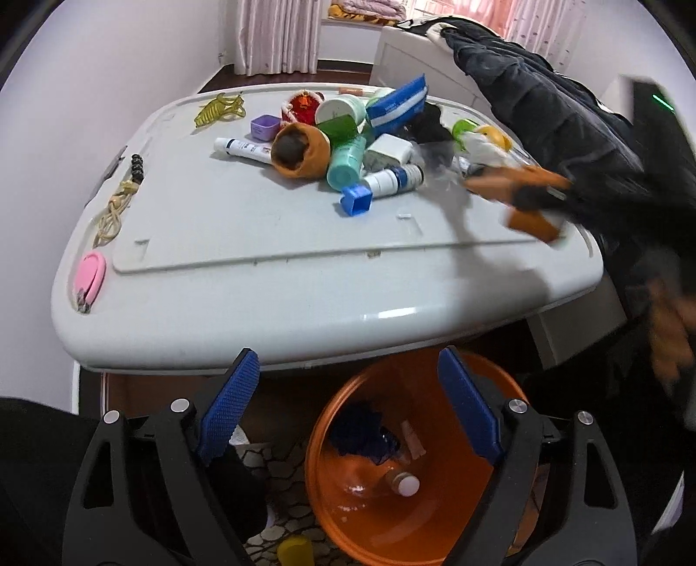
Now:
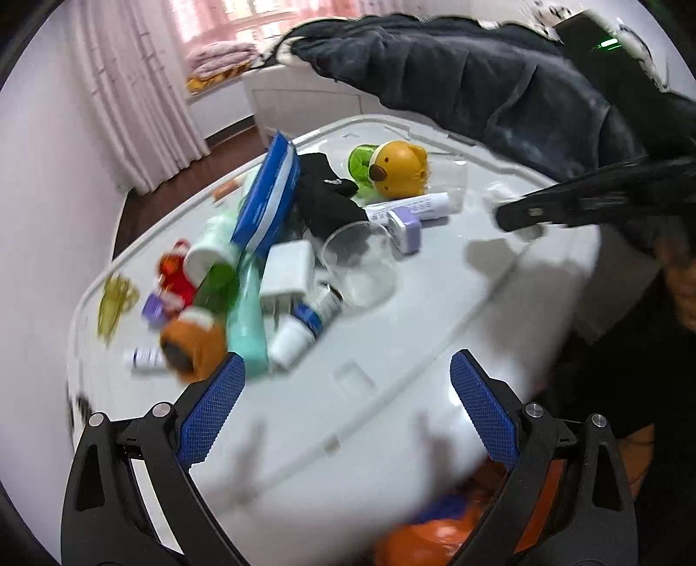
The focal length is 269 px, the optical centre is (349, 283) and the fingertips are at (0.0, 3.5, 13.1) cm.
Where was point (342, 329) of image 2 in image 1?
[414, 198]
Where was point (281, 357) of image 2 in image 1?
[372, 184]
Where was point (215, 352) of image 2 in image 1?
[321, 158]
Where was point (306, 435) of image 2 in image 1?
[359, 238]
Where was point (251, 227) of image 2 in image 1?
[382, 111]
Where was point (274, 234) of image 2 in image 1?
[390, 127]
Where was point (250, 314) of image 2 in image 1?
[357, 154]
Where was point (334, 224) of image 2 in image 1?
[439, 139]
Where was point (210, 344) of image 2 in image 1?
[322, 150]
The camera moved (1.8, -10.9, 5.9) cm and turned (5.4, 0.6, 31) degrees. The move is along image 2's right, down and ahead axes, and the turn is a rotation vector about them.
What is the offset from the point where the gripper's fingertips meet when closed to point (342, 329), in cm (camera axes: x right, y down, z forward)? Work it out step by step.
Match in image 1: (414, 198)
Lens distortion: small
With the camera's turn undone = (414, 198) rotated by (-5.4, -0.6, -31) degrees = (364, 204)
Parallax in y = 204 - 329 = -125 px
Pixels from centre = 204 - 283 = -79 px
Depth = (focal length × move down - pixels from centre × move ahead) / parallax = (269 × (-10.9) - (-79) × 5.9) / (-125) = (-2932.1 - (-466.1)) / (-125) = -2466 / (-125) = 19.7 cm
Right of the camera = (x - centre x) × depth / focal length = (342 - 349) × 19.7 / 269 = -0.5 cm
Down from the camera = (y - centre y) × depth / focal length = (329 - 283) × 19.7 / 269 = 3.4 cm
Offset = (right, down, depth) - fingertips = (-0.5, 3.4, 19.7) - (0.0, 3.5, 13.1) = (-0.5, -0.1, 6.6) cm
Between the fingers? no
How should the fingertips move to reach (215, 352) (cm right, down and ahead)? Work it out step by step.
Match in image 1: (321, 158)
Lens distortion: too large to triangulate
Depth ≈ 16.2 cm
Right of the camera ≈ -9.2 cm
Down from the camera ≈ 4.8 cm
Offset = (right, down, depth) - fingertips = (-9.2, 4.8, 16.2) - (0.0, 3.5, 13.1) = (-9.2, 1.3, 3.1) cm
Between the fingers? no
